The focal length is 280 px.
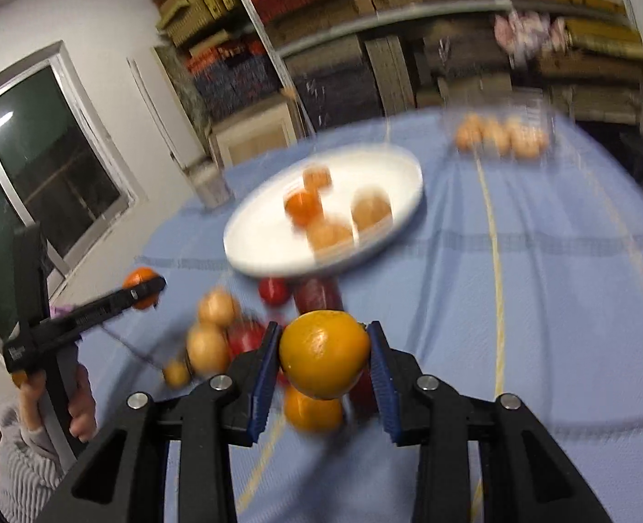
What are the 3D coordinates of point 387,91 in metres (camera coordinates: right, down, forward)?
(0.315, -0.809, 1.143)

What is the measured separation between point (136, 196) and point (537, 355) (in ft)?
5.476

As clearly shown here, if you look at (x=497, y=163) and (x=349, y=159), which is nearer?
(x=497, y=163)

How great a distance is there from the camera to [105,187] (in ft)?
3.808

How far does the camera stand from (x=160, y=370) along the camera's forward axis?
0.882ft

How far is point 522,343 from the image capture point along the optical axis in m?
0.154

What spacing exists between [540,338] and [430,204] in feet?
0.645

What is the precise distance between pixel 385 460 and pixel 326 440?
43 millimetres

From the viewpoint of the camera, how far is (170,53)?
47.13 inches

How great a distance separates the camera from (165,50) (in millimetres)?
1167

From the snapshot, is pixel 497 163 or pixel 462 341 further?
pixel 497 163

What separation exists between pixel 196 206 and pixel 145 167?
3.312 ft

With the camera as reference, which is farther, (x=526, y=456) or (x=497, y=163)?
(x=497, y=163)

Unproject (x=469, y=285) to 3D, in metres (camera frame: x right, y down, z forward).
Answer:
(0.121, 0.020, 0.208)

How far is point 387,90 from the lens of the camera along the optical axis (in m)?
1.140

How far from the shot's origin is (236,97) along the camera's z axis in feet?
4.632

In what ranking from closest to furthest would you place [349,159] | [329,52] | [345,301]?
[345,301]
[349,159]
[329,52]

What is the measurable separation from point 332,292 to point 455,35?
1.289m

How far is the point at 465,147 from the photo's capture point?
350 millimetres

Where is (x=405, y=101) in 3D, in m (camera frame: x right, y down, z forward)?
(0.404, -0.762, 1.149)

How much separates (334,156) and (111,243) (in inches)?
51.46

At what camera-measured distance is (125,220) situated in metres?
1.203

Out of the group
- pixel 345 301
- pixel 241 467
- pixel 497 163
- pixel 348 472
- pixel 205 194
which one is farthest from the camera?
pixel 205 194
